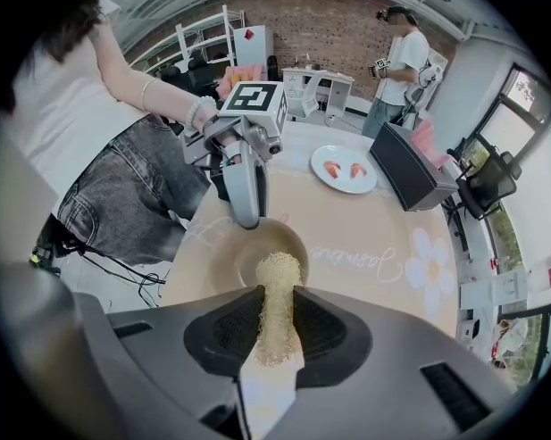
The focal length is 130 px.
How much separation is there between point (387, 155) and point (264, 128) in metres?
0.32

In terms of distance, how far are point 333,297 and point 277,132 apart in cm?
18.5

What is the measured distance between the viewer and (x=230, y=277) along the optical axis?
19.1 cm

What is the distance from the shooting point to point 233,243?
0.675ft

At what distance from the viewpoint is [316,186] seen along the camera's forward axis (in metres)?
0.26

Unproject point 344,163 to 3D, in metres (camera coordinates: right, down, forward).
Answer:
(0.163, -0.135, 0.286)

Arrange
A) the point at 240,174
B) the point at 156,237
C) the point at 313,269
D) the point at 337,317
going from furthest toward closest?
the point at 156,237 → the point at 313,269 → the point at 240,174 → the point at 337,317

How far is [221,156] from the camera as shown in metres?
0.18

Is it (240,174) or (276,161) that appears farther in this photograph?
(276,161)

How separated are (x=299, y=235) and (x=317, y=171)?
147 millimetres

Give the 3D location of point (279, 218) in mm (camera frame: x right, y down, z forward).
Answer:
(8, -3, 233)

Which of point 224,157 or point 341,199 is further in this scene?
point 341,199

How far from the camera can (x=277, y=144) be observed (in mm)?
173

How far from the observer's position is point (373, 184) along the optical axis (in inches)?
9.80

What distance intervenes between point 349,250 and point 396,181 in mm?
219

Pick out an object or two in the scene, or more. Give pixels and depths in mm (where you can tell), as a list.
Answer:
- pale loofah scrubber (279,275)
- bowl (224,259): 203 mm

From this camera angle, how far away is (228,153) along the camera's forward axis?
0.14 metres

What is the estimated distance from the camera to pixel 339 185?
0.834ft
